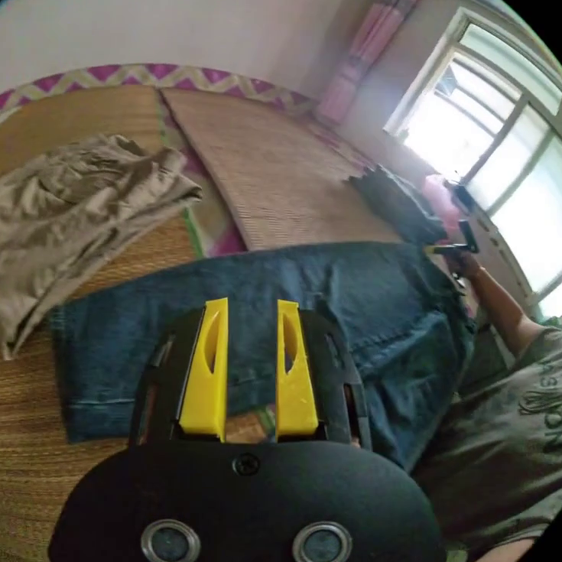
[INFO] the point at column 95, row 219 distance from lens: 19.5 cm
[INFO] the point at column 373, row 262 to the point at column 141, row 149 straight line: 56.9 cm
[INFO] the point at column 240, row 326 camera range: 25.5 cm
[INFO] the point at column 73, row 306 depth value: 15.9 cm
[INFO] camera distance the point at column 373, row 262 minus the point at column 110, row 398: 37.2 cm
[INFO] the point at column 375, row 274 depth: 48.6 cm
[INFO] straight-line distance the point at column 240, row 326 to the point at column 375, row 274: 36.3 cm
